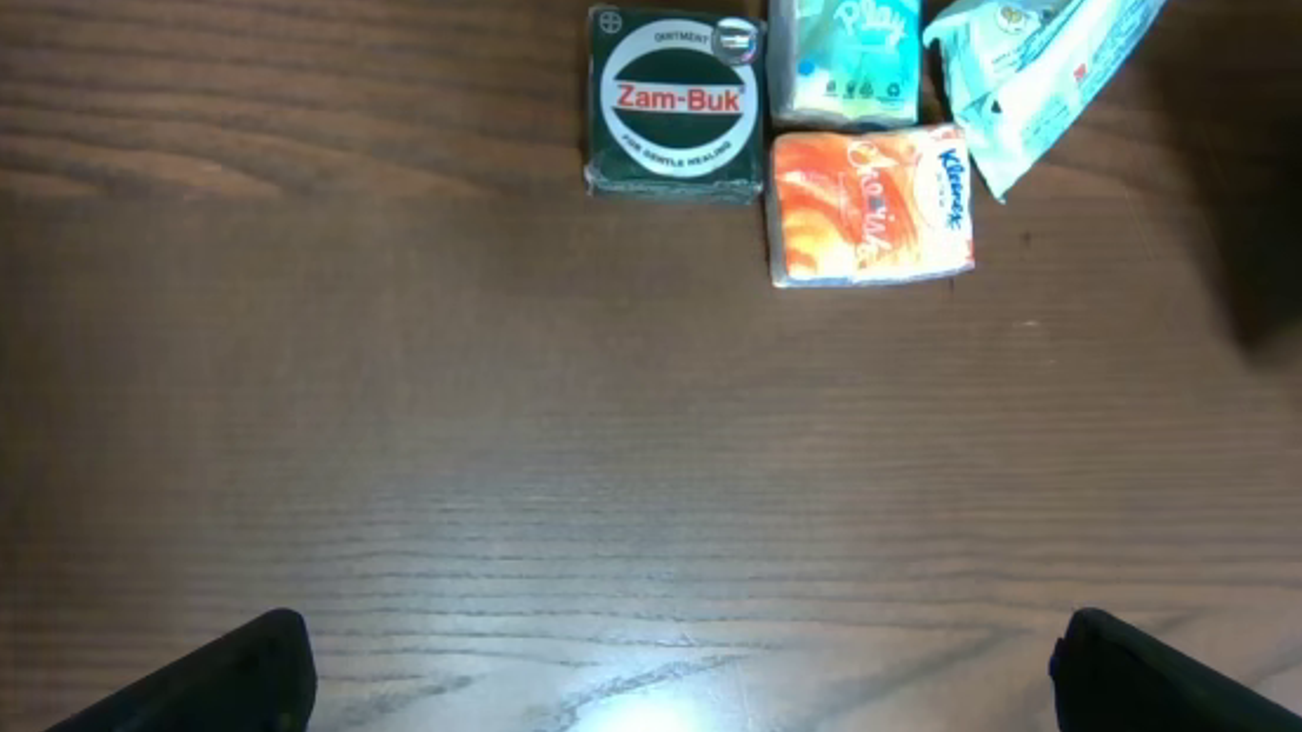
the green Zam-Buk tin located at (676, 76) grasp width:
0.06 meters
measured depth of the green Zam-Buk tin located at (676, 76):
0.27 meters
